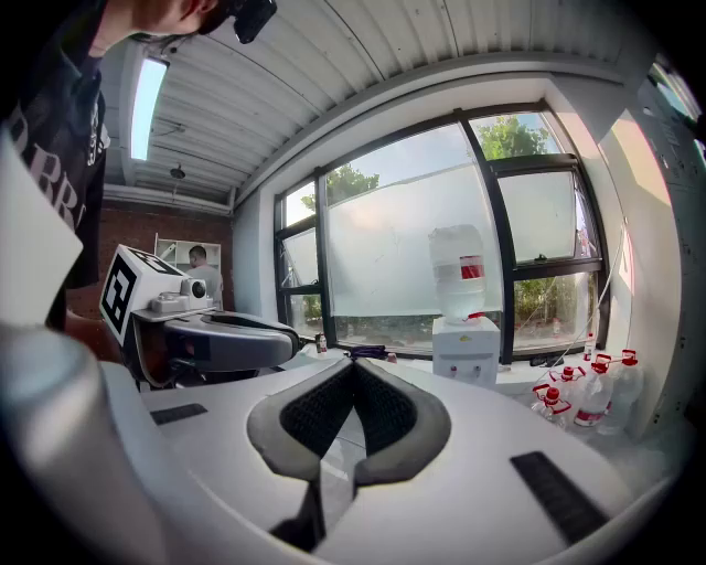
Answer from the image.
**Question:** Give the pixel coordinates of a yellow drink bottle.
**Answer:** no yellow drink bottle visible

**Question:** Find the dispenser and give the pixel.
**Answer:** (x=466, y=349)

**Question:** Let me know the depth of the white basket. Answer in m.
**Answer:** no white basket visible

